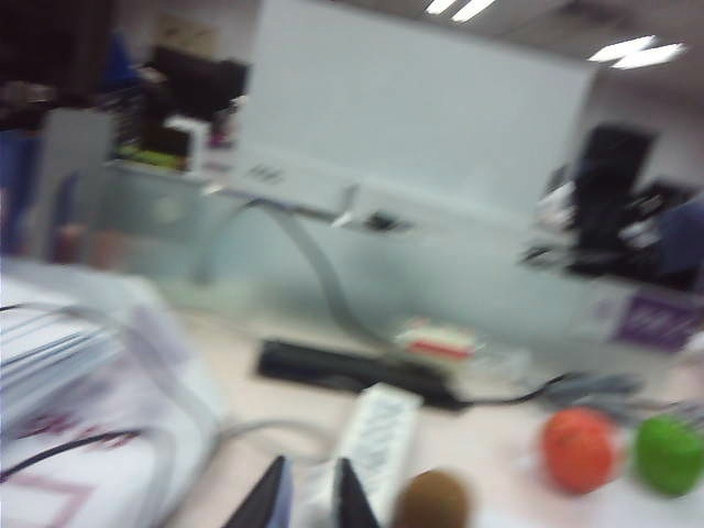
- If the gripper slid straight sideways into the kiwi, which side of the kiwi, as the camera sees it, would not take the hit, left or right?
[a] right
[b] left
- [a] right
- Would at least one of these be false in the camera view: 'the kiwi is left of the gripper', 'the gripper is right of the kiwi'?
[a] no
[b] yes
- [b] yes
